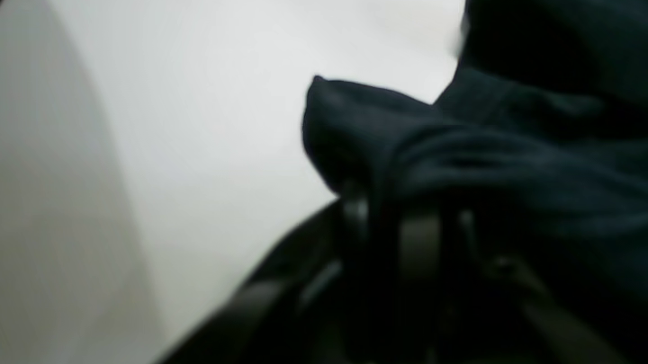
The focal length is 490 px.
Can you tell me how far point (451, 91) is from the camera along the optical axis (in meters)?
0.20

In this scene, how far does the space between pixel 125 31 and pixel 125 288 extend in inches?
4.93

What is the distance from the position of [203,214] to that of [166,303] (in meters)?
0.04

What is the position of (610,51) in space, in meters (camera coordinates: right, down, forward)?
(0.111, -0.051, 0.180)

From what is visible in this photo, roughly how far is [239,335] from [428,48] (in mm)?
186

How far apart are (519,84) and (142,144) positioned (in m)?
0.16

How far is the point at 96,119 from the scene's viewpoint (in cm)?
23.4

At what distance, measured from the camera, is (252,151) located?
0.22 meters

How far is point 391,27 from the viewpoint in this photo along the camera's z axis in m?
0.23

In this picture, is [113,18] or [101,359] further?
[113,18]

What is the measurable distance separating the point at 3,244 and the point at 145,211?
5.8 centimetres

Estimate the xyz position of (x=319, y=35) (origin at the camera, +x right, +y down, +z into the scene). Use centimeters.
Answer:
(-0.1, -6.7, 23.6)

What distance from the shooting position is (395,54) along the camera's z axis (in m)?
0.23

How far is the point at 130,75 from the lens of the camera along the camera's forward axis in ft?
0.79

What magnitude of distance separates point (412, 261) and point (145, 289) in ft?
0.44

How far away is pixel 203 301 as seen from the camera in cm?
19.2

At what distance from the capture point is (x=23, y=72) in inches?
9.92

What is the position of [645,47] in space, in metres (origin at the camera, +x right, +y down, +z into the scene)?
(0.124, -0.053, 0.177)

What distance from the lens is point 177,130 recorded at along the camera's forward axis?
22.5cm

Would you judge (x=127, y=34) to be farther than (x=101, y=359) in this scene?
Yes
